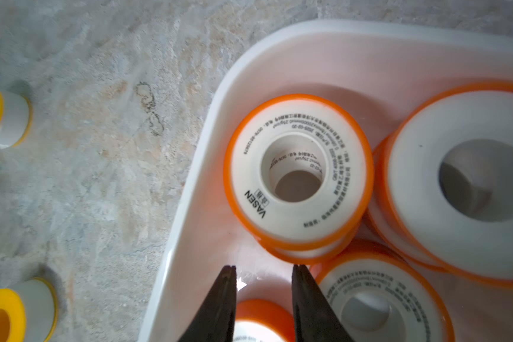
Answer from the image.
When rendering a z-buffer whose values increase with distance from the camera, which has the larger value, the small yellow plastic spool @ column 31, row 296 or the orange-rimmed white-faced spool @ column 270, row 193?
The small yellow plastic spool.

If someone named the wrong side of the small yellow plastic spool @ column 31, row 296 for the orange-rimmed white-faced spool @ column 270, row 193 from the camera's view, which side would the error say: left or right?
Left.

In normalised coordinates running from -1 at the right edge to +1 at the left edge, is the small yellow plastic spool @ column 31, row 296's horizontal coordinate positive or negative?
Positive.

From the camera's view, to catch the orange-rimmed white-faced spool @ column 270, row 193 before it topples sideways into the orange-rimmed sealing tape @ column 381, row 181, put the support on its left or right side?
Right.

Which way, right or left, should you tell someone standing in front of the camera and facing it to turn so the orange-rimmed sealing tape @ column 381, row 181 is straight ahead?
Left.

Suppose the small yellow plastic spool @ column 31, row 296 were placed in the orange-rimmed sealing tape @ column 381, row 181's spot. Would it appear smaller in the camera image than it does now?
No.

